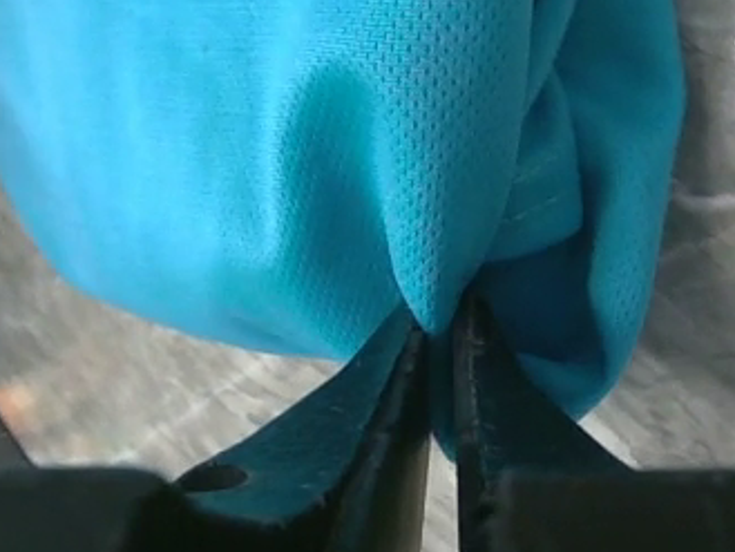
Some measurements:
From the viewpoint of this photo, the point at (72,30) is 24.3 cm away.
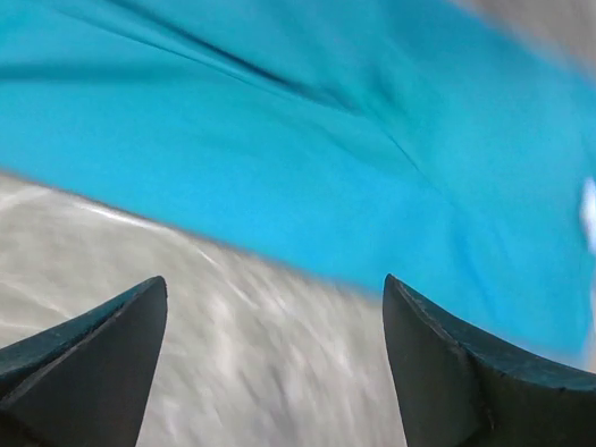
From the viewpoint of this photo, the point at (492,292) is 30.9 cm away.
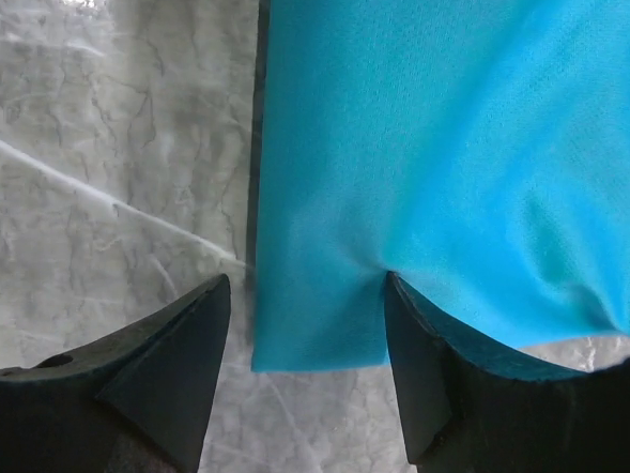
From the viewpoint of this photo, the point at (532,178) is 15.2 cm away.
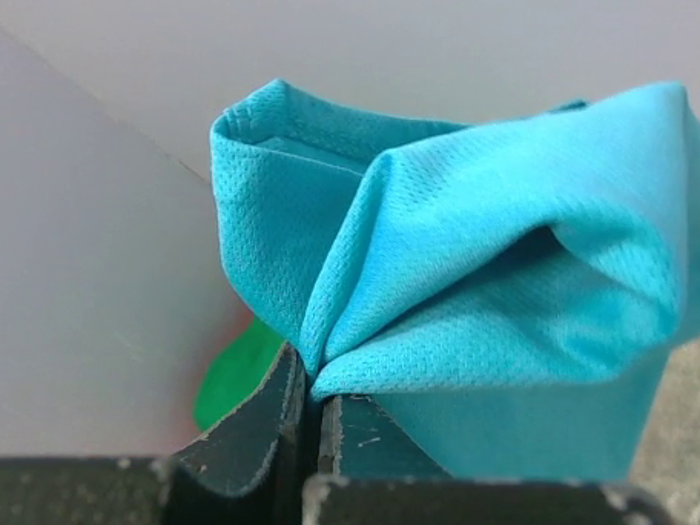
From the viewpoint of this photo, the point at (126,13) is 35.8 cm away.
